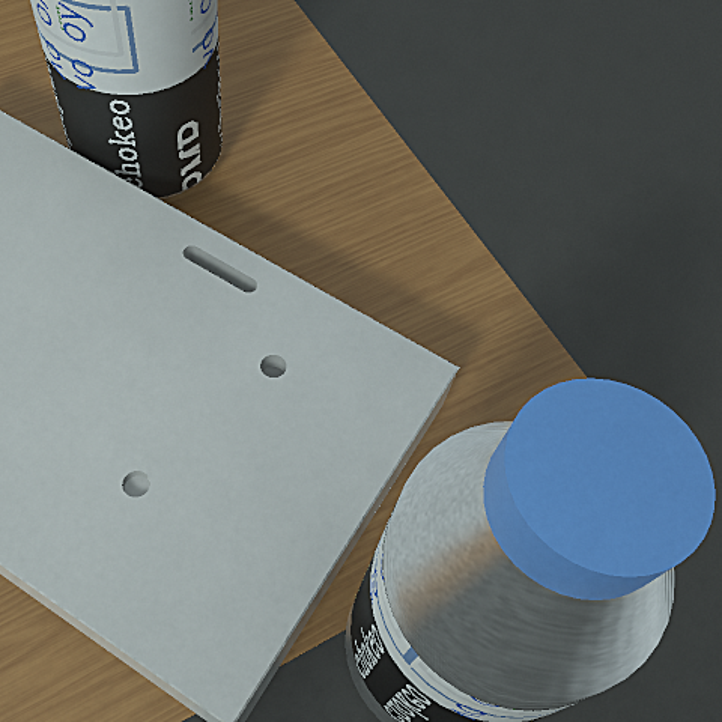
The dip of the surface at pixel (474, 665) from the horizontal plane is 64 deg.
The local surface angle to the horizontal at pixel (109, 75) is 90 deg.
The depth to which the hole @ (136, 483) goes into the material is 0.4 centimeters.
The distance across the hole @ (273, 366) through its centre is 0.7 centimeters.
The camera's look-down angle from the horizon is 61 deg.
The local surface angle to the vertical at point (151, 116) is 0 deg.
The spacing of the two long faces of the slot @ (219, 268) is 0.5 centimeters.
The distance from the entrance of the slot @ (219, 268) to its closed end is 0.9 centimeters.
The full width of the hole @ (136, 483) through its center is 0.7 centimeters.
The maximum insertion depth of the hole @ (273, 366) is 0.7 centimeters.
